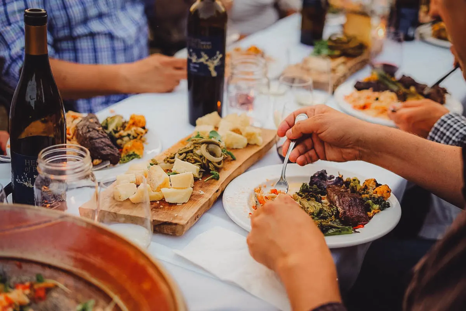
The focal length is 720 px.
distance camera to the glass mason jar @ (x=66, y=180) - 919 millimeters
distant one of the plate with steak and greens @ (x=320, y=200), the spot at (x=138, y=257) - the plate with steak and greens @ (x=320, y=200)
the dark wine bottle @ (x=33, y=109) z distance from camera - 1075 millimeters
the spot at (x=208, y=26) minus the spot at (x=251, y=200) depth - 180 millimeters
